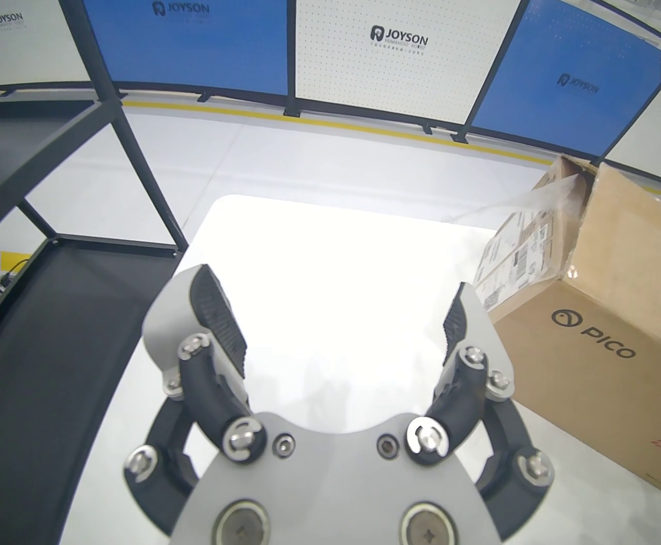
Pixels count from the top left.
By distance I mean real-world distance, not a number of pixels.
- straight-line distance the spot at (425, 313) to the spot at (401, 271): 6.8 cm
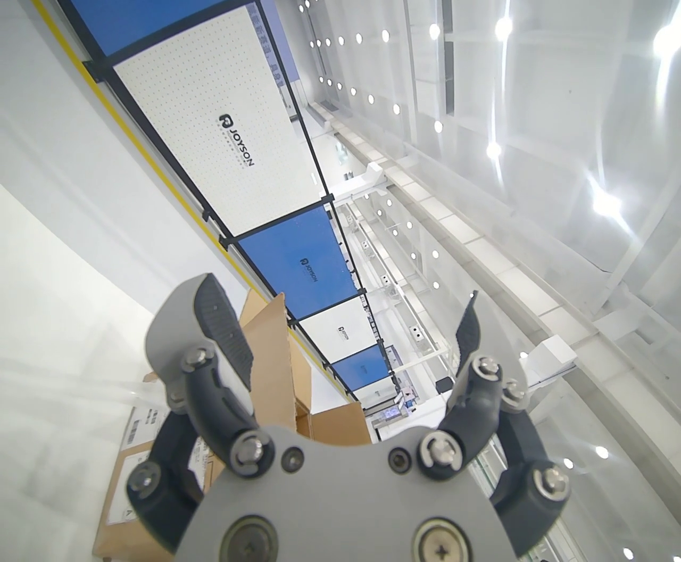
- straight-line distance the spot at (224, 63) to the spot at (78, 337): 209.1 cm
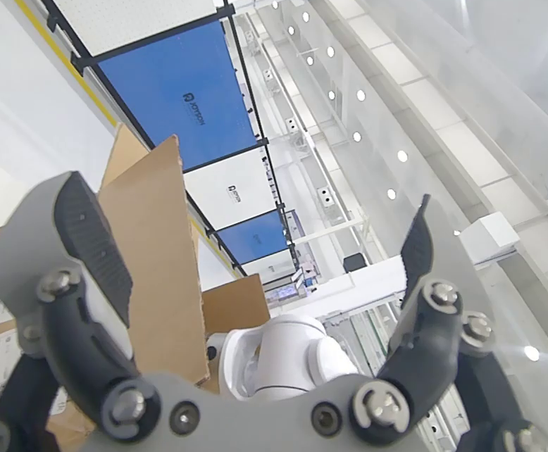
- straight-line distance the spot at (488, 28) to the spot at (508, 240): 470.3 cm
